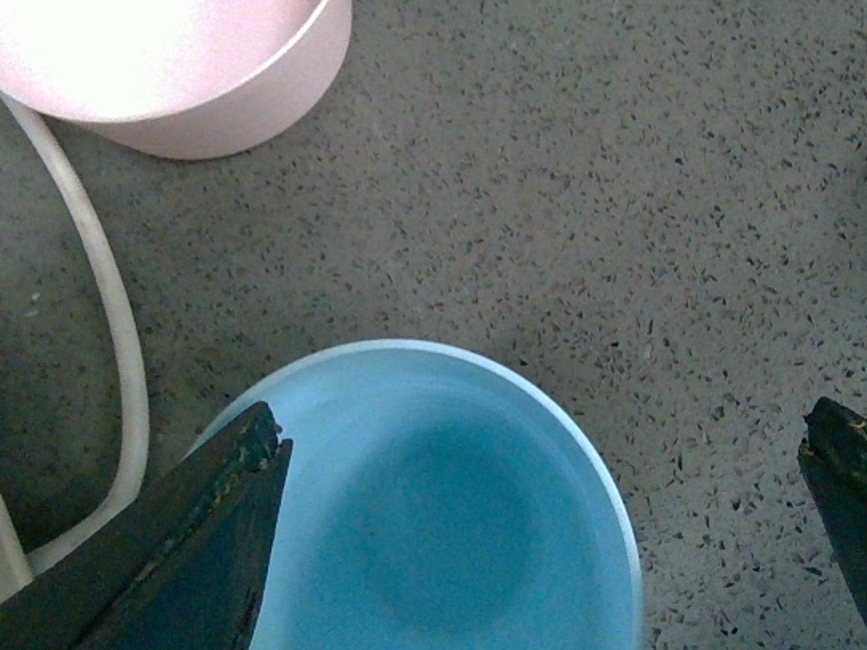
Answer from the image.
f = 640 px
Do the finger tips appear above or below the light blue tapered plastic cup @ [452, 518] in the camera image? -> above
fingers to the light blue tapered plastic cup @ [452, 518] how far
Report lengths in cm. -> 8.9
